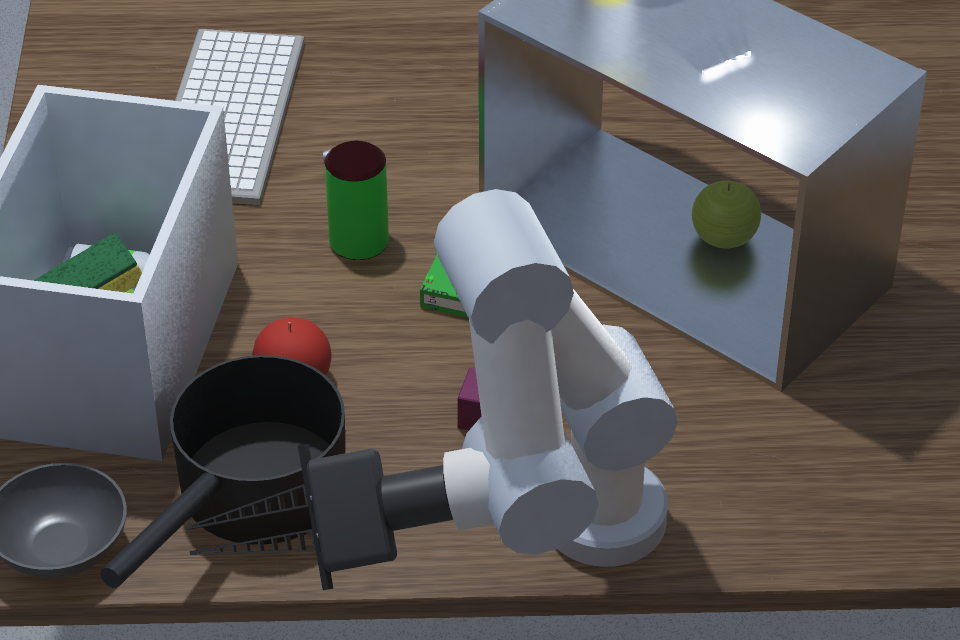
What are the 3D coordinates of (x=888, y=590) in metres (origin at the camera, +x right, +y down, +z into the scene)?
(0.392, 0.259, 2.325)

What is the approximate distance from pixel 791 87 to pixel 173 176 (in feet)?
2.165

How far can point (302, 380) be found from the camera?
7.961 ft

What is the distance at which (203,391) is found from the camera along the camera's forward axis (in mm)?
2415

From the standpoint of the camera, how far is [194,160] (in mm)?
2444

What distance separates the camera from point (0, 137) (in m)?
4.285

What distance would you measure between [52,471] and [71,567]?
13.2 centimetres

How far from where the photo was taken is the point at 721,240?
2.629 metres

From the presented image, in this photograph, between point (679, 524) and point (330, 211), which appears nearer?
point (679, 524)

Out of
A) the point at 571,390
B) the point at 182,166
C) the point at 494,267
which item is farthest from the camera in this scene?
the point at 182,166

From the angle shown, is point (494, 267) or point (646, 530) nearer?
point (494, 267)

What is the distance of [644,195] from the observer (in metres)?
2.728

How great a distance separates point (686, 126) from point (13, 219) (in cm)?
80.8

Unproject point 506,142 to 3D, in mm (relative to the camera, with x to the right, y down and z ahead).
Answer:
(29, -194, 2654)

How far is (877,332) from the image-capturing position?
258.0 cm

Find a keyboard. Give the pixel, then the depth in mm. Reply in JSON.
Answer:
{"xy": [245, 96], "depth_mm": 2843}

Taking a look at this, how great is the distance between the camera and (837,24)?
2970 millimetres

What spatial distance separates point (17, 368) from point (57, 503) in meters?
0.139
